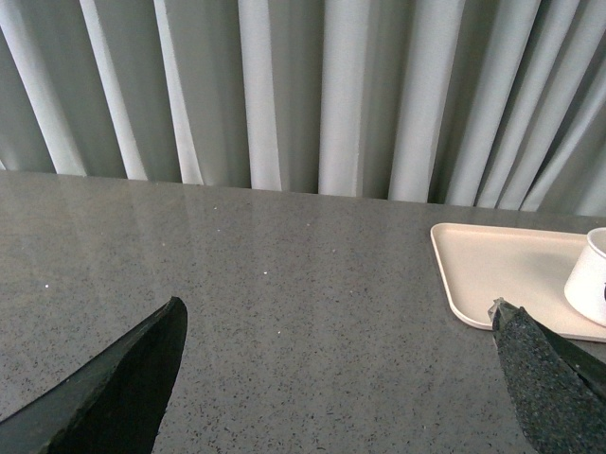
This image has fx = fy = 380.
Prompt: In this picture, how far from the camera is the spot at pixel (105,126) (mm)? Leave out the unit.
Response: 723

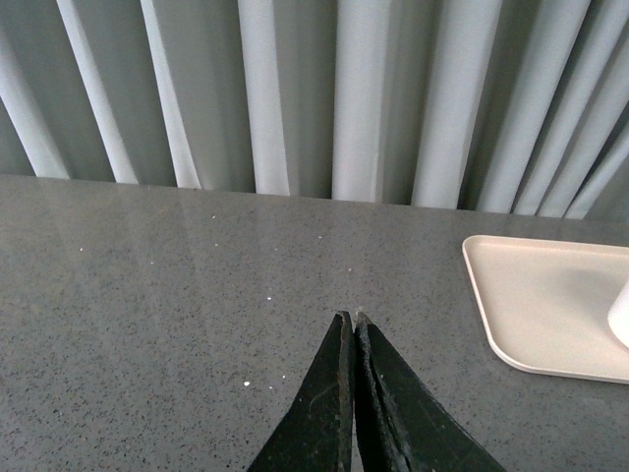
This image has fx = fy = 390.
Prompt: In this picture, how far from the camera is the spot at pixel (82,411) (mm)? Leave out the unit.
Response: 319

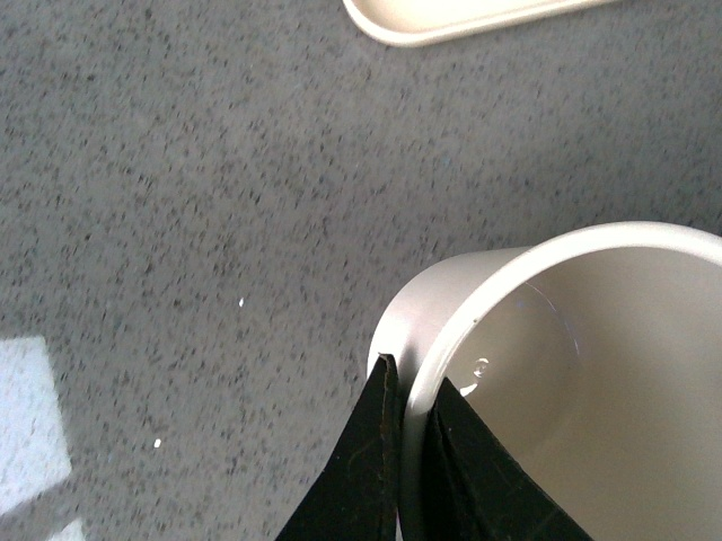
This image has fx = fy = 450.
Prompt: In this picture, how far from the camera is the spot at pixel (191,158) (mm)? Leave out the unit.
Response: 214

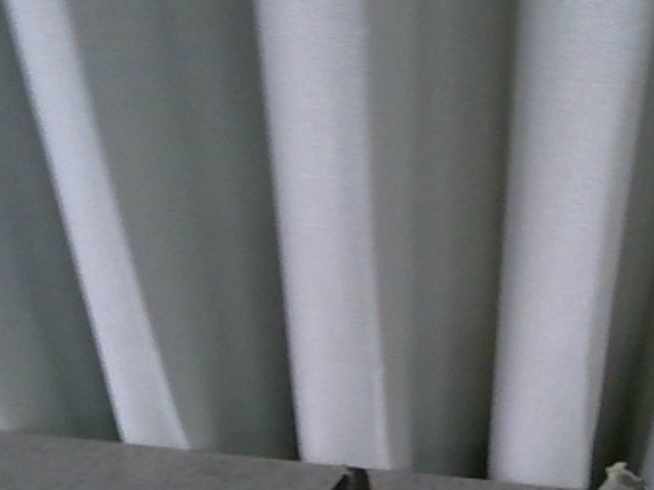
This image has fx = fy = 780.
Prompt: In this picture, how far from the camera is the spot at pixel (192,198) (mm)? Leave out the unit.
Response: 463

